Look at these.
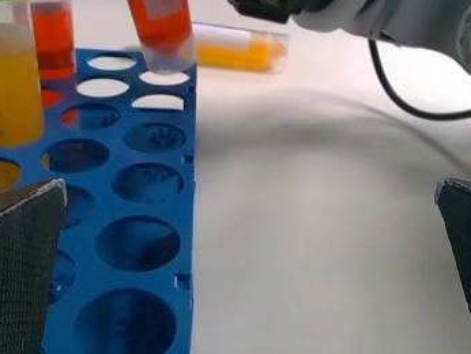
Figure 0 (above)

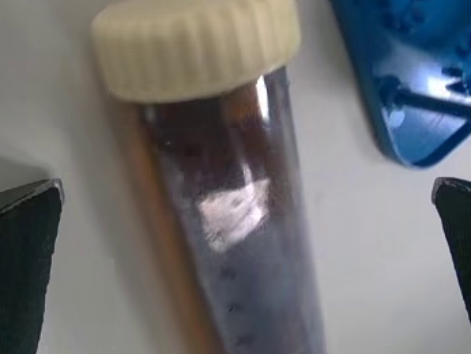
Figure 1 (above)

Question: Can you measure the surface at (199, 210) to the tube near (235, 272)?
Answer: 1.7 cm.

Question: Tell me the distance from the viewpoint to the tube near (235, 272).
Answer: 11.1 cm.

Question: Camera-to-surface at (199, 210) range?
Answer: 10.3 cm.

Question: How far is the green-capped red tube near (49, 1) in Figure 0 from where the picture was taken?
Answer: 26.6 cm.

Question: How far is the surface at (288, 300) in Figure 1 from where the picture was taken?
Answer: 12.0 cm.

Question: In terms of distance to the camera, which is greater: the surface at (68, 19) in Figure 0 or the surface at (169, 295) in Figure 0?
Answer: The surface at (68, 19) in Figure 0.

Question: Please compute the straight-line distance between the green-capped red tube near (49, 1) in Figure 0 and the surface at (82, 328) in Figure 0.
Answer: 18.2 cm.

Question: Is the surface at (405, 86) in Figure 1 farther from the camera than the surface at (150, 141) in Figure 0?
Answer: No.

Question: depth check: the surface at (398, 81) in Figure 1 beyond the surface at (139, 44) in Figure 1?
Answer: Yes.

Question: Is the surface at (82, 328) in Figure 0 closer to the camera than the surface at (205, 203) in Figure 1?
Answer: No.

